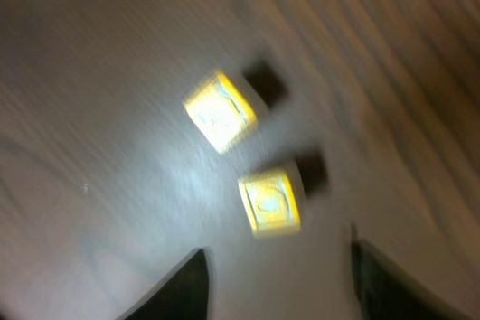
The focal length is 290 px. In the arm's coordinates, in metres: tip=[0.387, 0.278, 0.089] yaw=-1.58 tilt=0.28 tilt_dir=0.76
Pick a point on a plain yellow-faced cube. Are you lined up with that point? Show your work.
Plain yellow-faced cube: pixel (220, 111)
Going straight down, the gripper lands at: (296, 200)
Error right in the image ≈ -0.041 m
Error up in the image ≈ 0.046 m
Image right, in the arm's axes = (cos(yaw), sin(yaw)) = (cos(-1.58), sin(-1.58)) = (-0.009, -1.000)
Image up, in the arm's axes = (-sin(yaw), cos(yaw)) = (1.000, -0.009)
Move = error right × image right + error up × image up = -0.041 × (-0.009, -1.000) + 0.046 × (1.000, -0.009) = (0.046, 0.041) m
New position = tip + move = (0.387, 0.278) + (0.046, 0.041) = (0.433, 0.319) m
Length of the move = √(0.046² + 0.041²) = 0.062 m
Lined up (within 0.02 m)? 0.062 ≥ 0.02, so no
